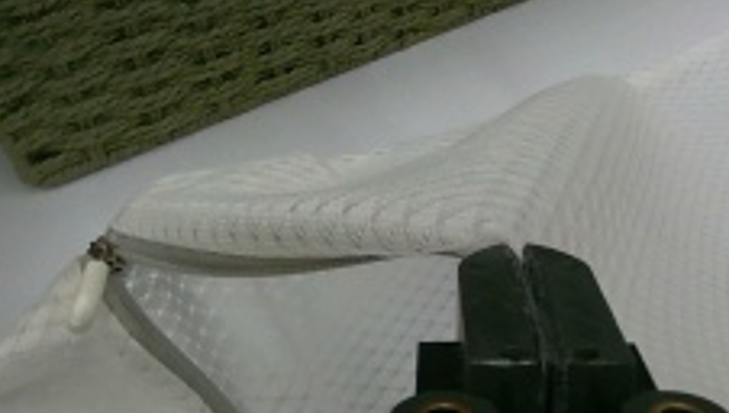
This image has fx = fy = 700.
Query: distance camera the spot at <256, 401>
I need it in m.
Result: 0.249 m
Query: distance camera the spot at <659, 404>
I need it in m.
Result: 0.069 m
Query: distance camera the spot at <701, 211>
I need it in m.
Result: 0.287 m
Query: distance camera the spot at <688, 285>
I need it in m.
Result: 0.263 m
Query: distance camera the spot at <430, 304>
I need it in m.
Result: 0.267 m
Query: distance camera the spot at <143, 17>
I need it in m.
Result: 0.292 m
